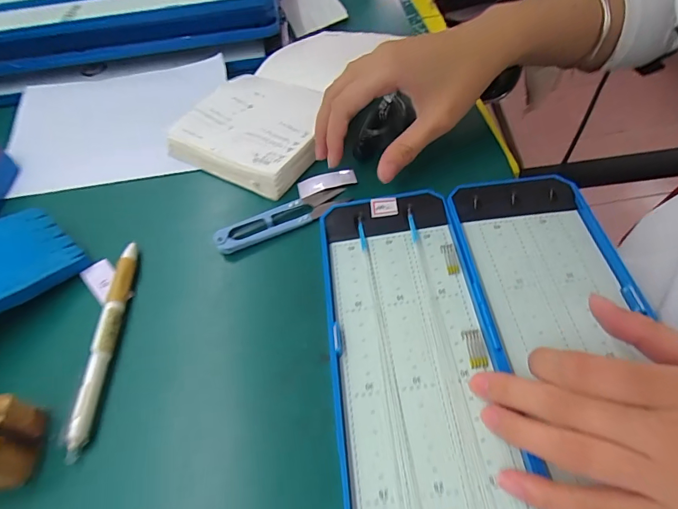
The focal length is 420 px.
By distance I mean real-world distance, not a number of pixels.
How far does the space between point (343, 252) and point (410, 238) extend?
4.6 cm

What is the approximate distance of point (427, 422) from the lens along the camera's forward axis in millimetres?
212

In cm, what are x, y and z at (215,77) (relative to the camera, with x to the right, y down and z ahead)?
(-13.5, -19.3, 46.3)

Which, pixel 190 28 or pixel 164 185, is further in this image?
pixel 190 28

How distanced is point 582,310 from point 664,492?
0.337ft

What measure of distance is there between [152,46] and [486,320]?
47.1 centimetres

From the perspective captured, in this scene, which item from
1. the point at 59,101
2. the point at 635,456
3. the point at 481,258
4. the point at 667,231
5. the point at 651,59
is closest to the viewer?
the point at 635,456

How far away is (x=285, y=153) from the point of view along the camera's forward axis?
338 millimetres

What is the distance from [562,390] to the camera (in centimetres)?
17.6

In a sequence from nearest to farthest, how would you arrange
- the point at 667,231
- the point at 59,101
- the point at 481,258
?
the point at 481,258 < the point at 667,231 < the point at 59,101

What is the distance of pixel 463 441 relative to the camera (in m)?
0.20

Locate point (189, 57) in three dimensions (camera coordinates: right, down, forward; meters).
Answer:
(-0.160, -0.212, 0.455)

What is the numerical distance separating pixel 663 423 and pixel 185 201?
0.33 metres

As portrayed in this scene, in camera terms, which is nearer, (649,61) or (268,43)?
(649,61)

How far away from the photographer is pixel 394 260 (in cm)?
27.4

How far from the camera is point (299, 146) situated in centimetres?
34.2

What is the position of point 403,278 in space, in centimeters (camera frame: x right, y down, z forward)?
(4.1, 1.5, 26.5)

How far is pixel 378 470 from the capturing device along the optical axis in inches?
7.91

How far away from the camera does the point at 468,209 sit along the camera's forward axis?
28.7cm

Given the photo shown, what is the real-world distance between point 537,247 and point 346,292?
126 millimetres

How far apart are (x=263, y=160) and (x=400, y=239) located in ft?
0.43

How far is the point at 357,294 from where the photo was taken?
263 mm

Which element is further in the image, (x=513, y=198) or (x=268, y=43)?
(x=268, y=43)
